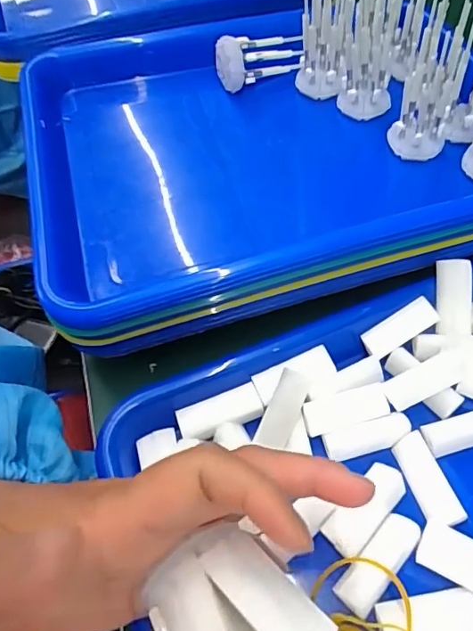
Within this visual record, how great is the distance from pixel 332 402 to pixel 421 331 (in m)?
0.071

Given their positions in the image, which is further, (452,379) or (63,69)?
(63,69)

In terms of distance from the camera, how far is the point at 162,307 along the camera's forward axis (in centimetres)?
26.7

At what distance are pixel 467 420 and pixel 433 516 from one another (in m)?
0.058

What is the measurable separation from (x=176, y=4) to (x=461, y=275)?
1.167 ft

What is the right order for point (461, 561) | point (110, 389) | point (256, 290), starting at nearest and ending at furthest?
point (461, 561) → point (256, 290) → point (110, 389)

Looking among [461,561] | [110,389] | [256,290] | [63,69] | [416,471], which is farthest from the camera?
[63,69]

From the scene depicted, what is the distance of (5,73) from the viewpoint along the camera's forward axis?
1.423 ft

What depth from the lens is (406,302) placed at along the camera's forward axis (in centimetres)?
28.6

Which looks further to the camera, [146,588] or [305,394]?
[305,394]

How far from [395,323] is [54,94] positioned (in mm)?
305

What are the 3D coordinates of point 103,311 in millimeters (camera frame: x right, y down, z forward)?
(-66, -3, 262)

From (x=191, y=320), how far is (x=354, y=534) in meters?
0.138

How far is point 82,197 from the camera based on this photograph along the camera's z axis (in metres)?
0.331

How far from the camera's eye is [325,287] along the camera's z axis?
0.289m

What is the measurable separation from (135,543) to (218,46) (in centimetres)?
34.9

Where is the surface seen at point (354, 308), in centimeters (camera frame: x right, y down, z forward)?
(7.1, -0.4, 28.8)

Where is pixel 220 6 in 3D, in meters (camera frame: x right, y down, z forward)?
(-0.011, -0.253, 0.397)

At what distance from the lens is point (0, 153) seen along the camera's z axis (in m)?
0.958

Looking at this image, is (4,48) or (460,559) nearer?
(460,559)

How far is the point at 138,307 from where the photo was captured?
10.39 inches

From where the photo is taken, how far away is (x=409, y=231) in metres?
0.272

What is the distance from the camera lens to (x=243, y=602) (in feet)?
0.531
